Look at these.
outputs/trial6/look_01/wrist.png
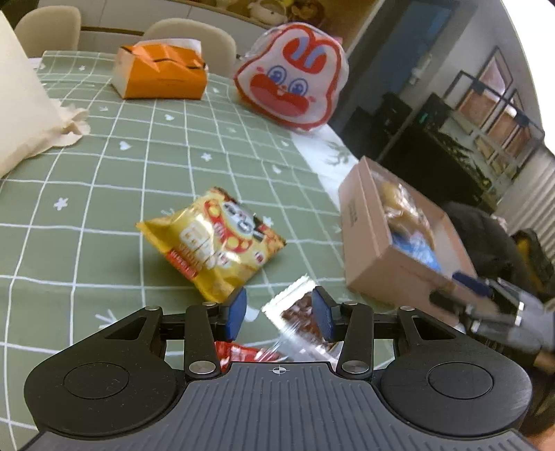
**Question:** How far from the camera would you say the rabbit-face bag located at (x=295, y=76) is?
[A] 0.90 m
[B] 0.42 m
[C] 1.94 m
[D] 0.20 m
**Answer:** [B]

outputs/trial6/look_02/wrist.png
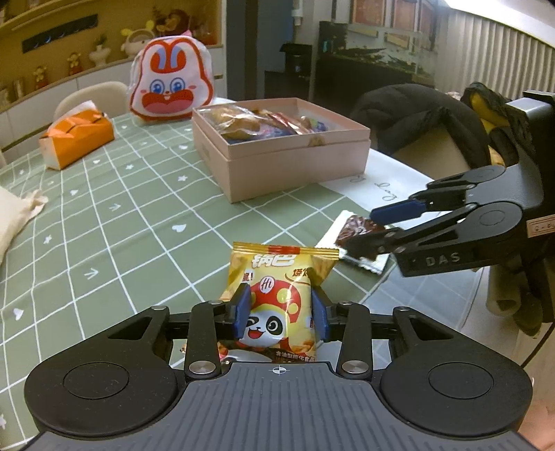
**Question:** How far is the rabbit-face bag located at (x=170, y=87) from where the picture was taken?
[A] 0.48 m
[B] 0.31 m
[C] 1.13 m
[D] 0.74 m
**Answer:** [A]

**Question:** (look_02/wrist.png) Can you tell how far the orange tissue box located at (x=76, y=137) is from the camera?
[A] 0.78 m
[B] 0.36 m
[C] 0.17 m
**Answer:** [B]

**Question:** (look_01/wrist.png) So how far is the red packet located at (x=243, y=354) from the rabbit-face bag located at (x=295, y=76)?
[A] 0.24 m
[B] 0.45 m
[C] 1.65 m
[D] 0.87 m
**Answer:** [B]

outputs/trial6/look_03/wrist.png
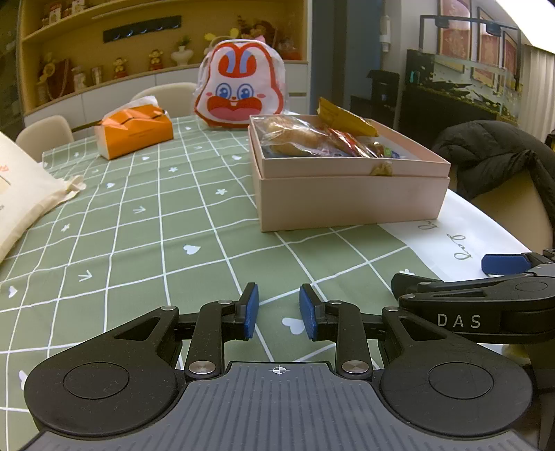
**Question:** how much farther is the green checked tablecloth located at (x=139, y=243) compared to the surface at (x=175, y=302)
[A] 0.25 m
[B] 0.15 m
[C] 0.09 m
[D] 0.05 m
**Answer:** [D]

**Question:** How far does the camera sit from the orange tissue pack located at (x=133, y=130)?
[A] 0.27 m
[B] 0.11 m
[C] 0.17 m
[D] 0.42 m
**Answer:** [D]

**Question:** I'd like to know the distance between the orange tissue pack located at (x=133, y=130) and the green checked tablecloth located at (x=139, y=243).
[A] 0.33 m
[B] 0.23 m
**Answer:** [A]

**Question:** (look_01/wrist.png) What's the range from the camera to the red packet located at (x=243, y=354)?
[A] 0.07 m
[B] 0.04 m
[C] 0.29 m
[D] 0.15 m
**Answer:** [D]

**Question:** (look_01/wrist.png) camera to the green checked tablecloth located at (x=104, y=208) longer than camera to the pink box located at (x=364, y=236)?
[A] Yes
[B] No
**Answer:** [B]

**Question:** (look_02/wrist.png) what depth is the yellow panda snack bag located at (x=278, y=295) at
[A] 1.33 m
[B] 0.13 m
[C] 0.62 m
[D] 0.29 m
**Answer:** [B]

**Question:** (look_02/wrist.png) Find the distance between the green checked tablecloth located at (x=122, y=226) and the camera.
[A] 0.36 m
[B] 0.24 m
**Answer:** [B]

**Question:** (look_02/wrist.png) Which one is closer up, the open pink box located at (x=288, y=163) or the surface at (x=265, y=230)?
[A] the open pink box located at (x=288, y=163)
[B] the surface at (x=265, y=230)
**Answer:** [B]

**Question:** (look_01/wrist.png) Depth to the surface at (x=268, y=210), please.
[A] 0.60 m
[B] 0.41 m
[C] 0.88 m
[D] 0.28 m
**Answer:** [D]

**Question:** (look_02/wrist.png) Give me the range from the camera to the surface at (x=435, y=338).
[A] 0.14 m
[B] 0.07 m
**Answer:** [B]

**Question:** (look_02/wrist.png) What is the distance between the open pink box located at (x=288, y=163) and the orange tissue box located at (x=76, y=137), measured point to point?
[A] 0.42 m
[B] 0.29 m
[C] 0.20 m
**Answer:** [A]

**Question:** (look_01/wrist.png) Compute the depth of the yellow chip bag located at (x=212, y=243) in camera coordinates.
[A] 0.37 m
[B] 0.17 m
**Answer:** [B]

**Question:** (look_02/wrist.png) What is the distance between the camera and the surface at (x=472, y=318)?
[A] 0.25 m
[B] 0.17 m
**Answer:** [B]

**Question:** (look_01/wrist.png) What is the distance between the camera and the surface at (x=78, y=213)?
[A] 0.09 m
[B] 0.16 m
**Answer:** [B]

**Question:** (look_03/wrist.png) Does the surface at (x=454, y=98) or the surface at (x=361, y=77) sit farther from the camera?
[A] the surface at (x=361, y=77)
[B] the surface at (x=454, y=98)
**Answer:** [A]

